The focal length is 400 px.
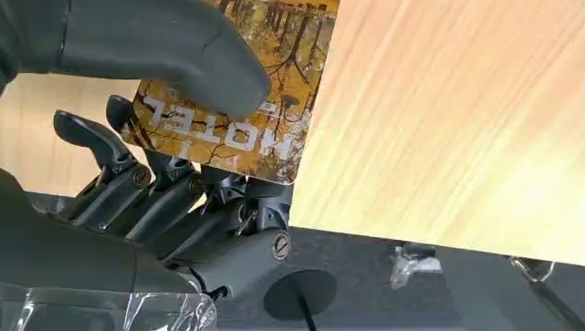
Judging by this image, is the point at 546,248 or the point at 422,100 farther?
the point at 546,248

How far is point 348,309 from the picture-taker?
169.9cm

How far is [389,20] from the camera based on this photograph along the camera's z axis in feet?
0.65

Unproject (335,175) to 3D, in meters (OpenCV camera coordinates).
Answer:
(0.025, 0.006, 0.242)

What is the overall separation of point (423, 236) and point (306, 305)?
4.326ft

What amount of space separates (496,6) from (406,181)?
110mm

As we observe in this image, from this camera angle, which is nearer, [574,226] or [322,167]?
[322,167]

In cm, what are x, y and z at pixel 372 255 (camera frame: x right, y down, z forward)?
(30.1, 34.3, 153.6)

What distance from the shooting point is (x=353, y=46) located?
19.9 cm

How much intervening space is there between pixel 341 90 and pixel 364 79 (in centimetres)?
1.3

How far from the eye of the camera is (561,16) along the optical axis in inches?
8.77

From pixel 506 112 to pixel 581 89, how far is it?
51 millimetres

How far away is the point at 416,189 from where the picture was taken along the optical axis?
0.27m

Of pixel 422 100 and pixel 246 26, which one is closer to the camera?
pixel 246 26

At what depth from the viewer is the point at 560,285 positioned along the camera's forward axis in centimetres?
206.1

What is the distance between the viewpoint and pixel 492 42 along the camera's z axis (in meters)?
0.22

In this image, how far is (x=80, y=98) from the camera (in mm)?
176

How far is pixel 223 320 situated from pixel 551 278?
5.177ft

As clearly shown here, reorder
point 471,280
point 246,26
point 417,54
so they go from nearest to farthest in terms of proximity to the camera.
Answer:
point 246,26
point 417,54
point 471,280

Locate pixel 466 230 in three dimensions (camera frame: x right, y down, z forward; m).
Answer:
(0.129, 0.048, 0.307)

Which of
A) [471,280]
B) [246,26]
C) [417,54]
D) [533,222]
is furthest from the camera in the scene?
[471,280]

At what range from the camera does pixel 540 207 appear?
0.31m

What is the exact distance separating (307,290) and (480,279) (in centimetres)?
59.8
